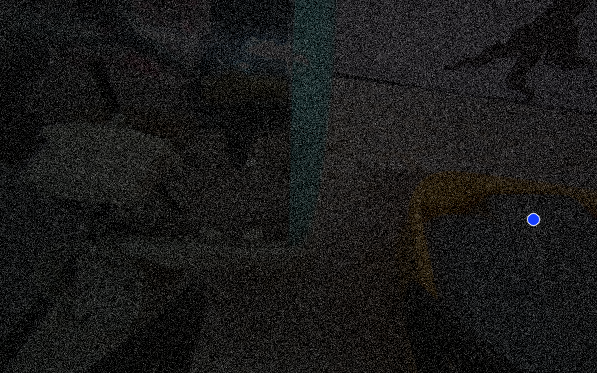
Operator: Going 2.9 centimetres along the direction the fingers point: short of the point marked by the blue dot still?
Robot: Yes
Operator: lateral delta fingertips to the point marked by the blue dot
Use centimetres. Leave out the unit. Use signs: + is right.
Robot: +16.5
